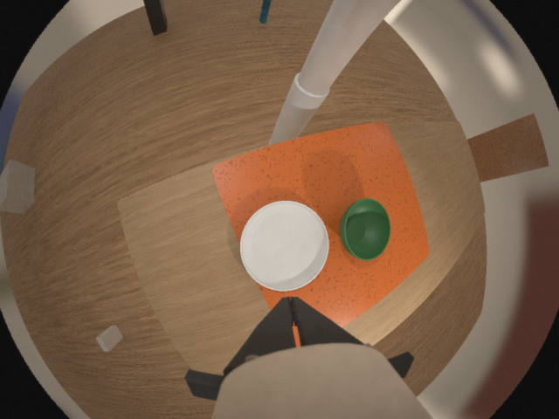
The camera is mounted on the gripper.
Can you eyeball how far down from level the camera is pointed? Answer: ~77°
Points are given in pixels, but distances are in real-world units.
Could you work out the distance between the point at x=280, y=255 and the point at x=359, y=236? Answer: ~0.17 meters
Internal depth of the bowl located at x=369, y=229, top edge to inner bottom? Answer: ~0.05 meters
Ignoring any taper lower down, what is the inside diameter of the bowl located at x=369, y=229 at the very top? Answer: ~0.11 meters
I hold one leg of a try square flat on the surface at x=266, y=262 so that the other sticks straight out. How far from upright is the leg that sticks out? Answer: ~0°
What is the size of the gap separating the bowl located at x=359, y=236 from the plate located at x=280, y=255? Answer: ~0.02 meters
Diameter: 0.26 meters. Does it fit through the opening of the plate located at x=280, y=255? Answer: no
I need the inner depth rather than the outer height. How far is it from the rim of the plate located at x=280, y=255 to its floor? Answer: ~0.01 meters
